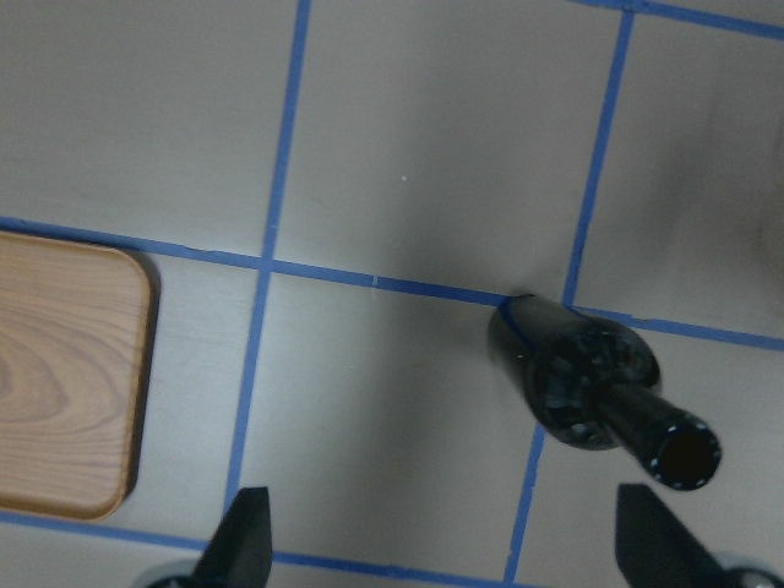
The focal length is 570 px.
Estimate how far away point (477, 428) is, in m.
0.465
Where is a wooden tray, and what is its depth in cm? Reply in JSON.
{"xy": [77, 303], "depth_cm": 44.6}
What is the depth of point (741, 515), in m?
0.477
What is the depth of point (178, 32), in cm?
42.6
